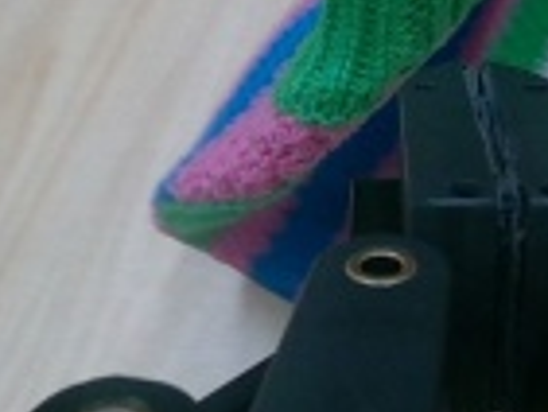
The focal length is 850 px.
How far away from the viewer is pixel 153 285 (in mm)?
210

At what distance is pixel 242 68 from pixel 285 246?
73 mm

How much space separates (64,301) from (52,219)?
0.024 m

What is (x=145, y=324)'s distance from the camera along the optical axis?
0.206 meters

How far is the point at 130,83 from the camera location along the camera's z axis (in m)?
0.244

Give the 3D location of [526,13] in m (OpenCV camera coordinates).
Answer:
(0.063, -0.048, 0.202)

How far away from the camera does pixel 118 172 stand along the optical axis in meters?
0.230

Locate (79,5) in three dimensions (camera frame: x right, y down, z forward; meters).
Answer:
(-0.058, -0.062, 0.267)

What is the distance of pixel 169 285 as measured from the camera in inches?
8.20

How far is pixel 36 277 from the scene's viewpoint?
22.3 cm

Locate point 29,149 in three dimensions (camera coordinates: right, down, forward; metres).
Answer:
(-0.066, -0.016, 0.245)

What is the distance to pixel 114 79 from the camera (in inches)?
9.73

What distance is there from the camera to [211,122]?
227 millimetres

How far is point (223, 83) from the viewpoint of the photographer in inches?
9.17
